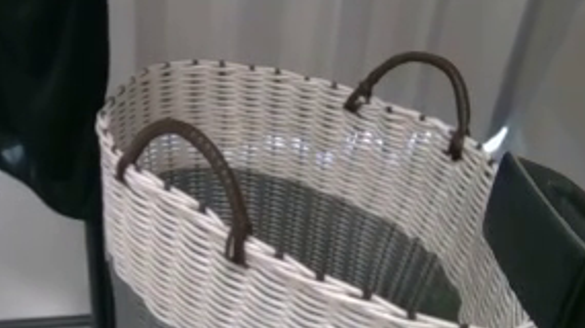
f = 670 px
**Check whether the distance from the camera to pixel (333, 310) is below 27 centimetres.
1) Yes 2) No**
2) No

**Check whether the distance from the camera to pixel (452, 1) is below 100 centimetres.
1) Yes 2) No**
2) No

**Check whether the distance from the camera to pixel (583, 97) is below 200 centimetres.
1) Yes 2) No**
1) Yes

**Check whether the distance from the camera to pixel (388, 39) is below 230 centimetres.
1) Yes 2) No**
1) Yes

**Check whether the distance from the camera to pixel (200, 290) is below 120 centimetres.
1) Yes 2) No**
1) Yes

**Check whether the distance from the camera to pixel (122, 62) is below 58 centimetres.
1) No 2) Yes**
1) No

